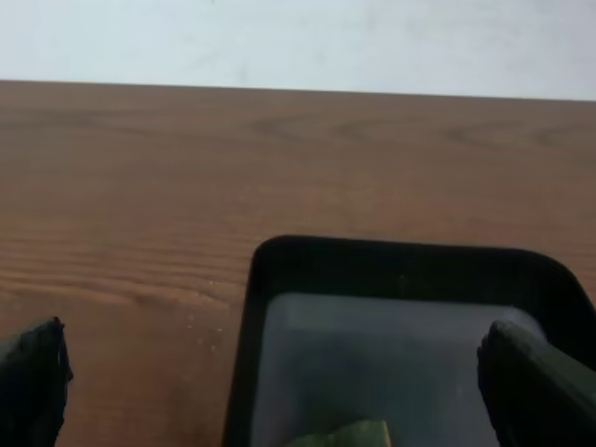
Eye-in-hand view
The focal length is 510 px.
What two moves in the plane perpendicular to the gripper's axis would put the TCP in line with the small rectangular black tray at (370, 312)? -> 5.9 cm right and 14.7 cm down
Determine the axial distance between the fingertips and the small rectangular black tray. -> 17.1 cm
